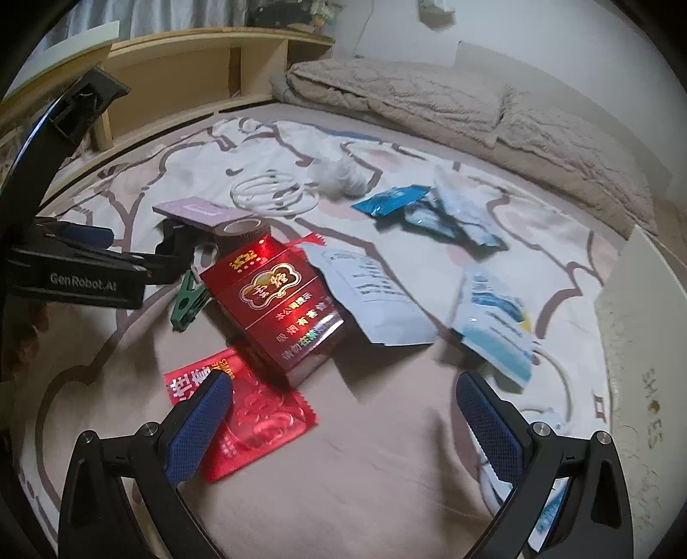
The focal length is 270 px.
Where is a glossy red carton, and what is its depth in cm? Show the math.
Position in the image: (275, 301)
Edge pixels: (239, 327), (318, 274)
Size in the image = sqrt((318 - 239)^2 + (327 - 274)^2) = 95 px
Real size ≈ 5.2 cm
Depth = focal length * real size / size in the image = 270 * 5.2 / 95 = 14.8 cm
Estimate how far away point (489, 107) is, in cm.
55.5
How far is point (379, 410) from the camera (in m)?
0.126
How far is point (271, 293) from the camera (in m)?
0.139
